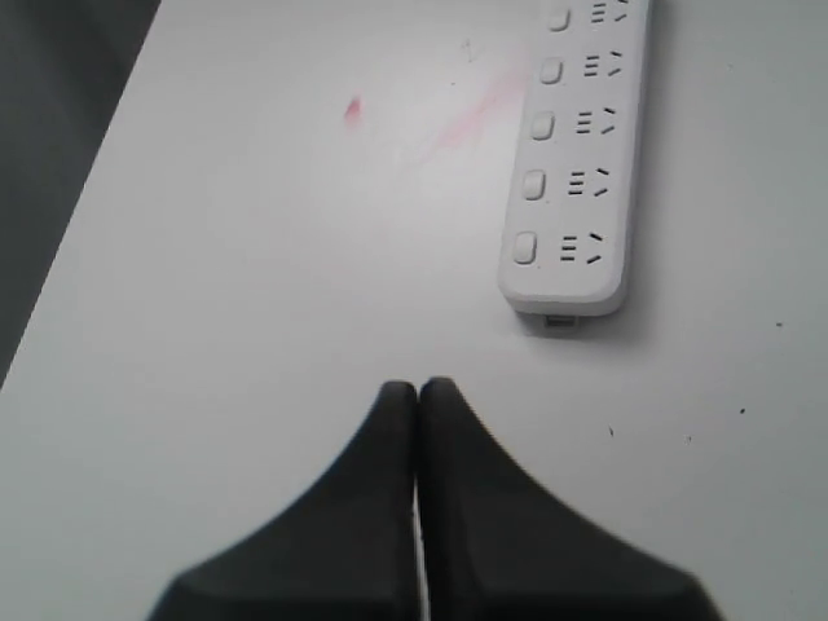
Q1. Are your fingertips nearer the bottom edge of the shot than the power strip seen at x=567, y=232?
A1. yes

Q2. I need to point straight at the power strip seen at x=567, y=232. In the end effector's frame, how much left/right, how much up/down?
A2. 88 millimeters to the right; 30 millimeters down

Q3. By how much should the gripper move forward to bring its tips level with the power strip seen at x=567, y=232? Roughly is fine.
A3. 252 millimeters

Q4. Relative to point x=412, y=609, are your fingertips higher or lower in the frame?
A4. higher

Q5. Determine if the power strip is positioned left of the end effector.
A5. no

